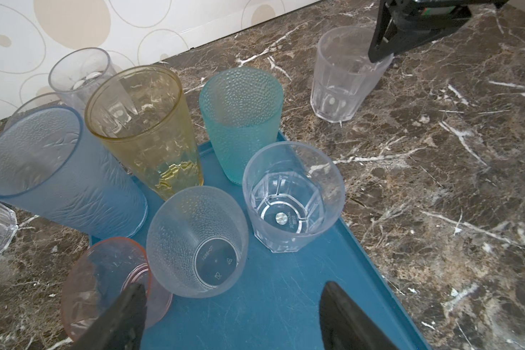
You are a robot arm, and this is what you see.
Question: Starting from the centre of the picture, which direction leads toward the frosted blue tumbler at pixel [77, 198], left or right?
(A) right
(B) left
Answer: B

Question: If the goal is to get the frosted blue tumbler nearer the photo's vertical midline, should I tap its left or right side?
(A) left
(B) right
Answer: A

